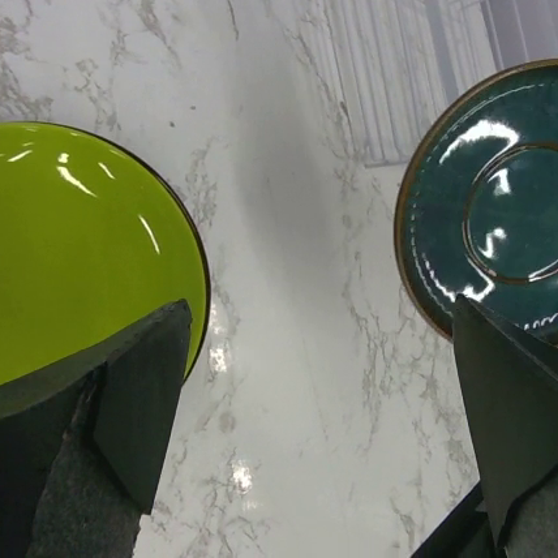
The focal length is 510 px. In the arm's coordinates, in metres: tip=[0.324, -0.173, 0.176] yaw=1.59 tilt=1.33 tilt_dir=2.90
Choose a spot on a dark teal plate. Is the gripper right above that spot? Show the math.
Dark teal plate: pixel (553, 134)
Where the gripper would land: (89, 359)
Offset right in the picture ≈ 0.112 m
Offset up in the picture ≈ 0.091 m
Picture right, in the arm's axes = (cos(yaw), sin(yaw)) = (cos(1.59), sin(1.59)) = (-0.019, 1.000)
Picture up, in the arm's axes = (-sin(yaw), cos(yaw)) = (-1.000, -0.019)
Move = offset right × picture right + offset up × picture up = 0.112 × (-0.019, 1.000) + 0.091 × (-1.000, -0.019) = (-0.093, 0.110) m
New position = tip + move = (0.324, -0.173) + (-0.093, 0.110) = (0.231, -0.063) m
Distance to move = √((-0.093)² + 0.110²) = 0.144 m
Lined up (within 0.02 m)? 0.144 ≥ 0.02, so no
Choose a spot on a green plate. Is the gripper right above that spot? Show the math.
Green plate: pixel (43, 239)
Where the gripper would land: (89, 359)
Offset right in the picture ≈ -0.034 m
Offset up in the picture ≈ 0.054 m
Picture right, in the arm's axes = (cos(yaw), sin(yaw)) = (cos(1.59), sin(1.59)) = (-0.019, 1.000)
Picture up, in the arm's axes = (-sin(yaw), cos(yaw)) = (-1.000, -0.019)
Move = offset right × picture right + offset up × picture up = -0.034 × (-0.019, 1.000) + 0.054 × (-1.000, -0.019) = (-0.053, -0.035) m
New position = tip + move = (0.324, -0.173) + (-0.053, -0.035) = (0.271, -0.208) m
Distance to move = √((-0.053)² + (-0.035)²) = 0.064 m
Lined up (within 0.02 m)? 0.064 ≥ 0.02, so no
